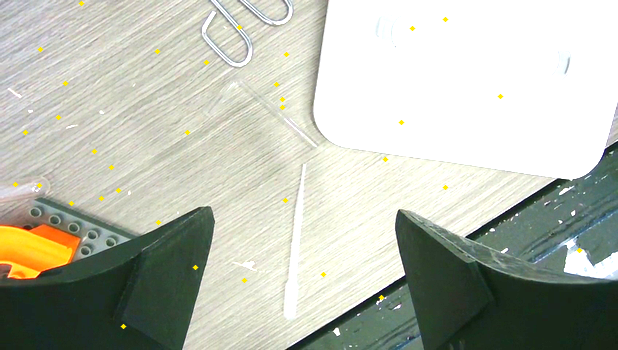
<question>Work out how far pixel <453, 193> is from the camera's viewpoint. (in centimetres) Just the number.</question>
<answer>32.0</answer>
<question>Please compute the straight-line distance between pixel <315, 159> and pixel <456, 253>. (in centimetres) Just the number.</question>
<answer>21.4</answer>
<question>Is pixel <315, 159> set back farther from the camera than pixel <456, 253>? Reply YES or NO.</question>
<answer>YES.</answer>
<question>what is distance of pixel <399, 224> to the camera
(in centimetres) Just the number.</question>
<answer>14.4</answer>
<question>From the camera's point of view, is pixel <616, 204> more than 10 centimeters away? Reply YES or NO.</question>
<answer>YES.</answer>
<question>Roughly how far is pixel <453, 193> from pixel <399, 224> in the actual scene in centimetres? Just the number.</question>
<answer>20.6</answer>
